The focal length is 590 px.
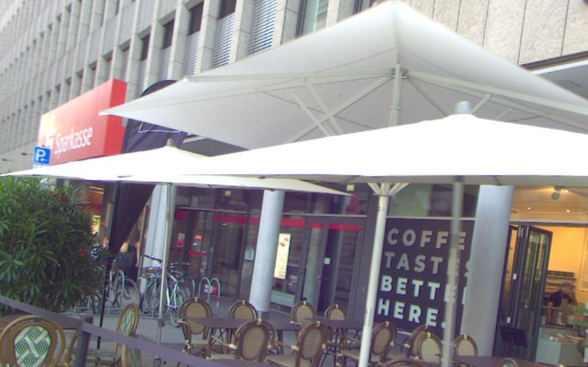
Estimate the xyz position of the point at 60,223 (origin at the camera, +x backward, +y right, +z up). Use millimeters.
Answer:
(-5564, -2201, -366)

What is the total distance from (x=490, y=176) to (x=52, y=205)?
4.99 m

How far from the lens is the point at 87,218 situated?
599 cm

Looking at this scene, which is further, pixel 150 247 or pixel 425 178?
pixel 150 247

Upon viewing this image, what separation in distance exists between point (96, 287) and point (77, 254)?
2.09ft

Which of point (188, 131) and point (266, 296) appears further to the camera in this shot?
point (266, 296)

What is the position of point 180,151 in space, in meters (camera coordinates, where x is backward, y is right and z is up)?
(-5.45, -1.03, 0.27)

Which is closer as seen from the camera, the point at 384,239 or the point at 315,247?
the point at 384,239

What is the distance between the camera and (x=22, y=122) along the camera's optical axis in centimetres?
3276

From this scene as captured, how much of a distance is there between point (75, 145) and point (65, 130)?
1617 millimetres

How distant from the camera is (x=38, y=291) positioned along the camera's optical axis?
206 inches

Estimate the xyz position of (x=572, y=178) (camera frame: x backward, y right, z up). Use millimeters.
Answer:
(-1771, 818, 10)

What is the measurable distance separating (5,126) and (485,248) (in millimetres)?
36105

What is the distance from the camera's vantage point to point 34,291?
523cm

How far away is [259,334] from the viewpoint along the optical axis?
539 centimetres

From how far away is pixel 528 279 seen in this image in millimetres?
10571

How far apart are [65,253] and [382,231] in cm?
298

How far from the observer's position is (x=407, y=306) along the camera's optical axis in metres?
12.1

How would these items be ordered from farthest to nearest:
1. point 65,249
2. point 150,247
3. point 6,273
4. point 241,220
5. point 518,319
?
point 241,220
point 150,247
point 518,319
point 65,249
point 6,273

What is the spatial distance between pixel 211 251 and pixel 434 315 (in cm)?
921

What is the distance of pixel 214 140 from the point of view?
6.53 metres

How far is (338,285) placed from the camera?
76.0ft

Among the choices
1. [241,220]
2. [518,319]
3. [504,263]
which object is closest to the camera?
[504,263]
